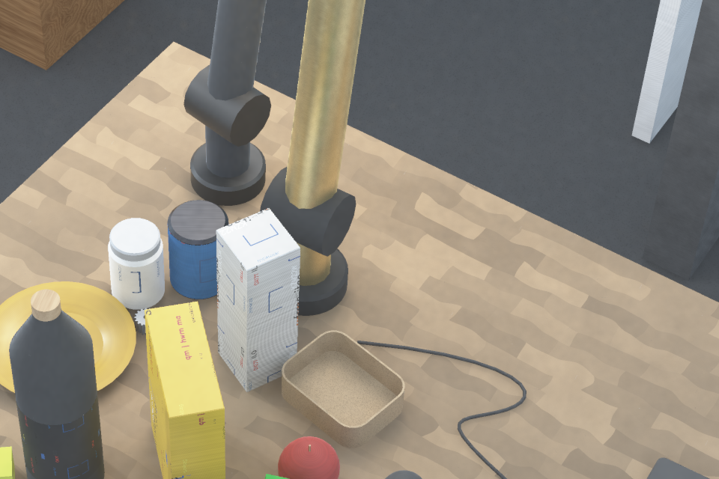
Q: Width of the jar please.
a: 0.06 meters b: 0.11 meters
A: a
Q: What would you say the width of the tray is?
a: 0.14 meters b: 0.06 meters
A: a
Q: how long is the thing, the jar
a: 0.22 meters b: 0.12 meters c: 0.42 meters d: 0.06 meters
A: b
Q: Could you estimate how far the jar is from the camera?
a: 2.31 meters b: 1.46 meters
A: a
